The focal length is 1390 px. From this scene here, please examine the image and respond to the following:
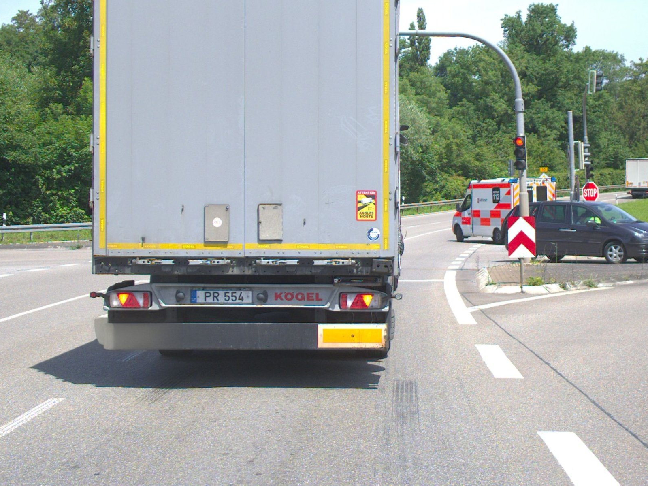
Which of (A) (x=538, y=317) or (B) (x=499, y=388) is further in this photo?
(A) (x=538, y=317)

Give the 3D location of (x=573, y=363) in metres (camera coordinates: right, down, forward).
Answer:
(2.51, 1.21, 13.96)

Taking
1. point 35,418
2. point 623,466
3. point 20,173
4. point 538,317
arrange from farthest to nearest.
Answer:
point 20,173 → point 538,317 → point 35,418 → point 623,466

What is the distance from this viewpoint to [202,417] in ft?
35.4

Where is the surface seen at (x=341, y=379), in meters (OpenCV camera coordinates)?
(0.15, 1.15, 11.75)

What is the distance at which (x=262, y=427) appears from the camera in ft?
31.9

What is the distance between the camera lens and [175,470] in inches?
320

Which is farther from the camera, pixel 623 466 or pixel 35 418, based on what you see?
pixel 35 418

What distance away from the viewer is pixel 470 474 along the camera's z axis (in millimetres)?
8097

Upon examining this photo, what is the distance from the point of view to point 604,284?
26.2 metres

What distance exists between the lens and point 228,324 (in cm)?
1251

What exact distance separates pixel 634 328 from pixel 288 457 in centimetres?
1026

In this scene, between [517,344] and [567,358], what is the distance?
5.02 feet

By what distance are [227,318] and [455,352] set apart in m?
3.34

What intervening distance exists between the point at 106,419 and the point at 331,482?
2805 millimetres

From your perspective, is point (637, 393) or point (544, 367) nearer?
point (637, 393)

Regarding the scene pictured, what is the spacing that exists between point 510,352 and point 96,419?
19.3ft

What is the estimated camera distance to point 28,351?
15.1 meters

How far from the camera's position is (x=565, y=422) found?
1005 centimetres

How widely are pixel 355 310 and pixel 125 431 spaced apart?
15.9 ft

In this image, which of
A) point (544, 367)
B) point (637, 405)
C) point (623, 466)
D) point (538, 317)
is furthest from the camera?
point (538, 317)

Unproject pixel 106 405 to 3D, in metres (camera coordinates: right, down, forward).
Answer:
(-1.72, 1.27, 10.98)

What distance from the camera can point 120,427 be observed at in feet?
32.6
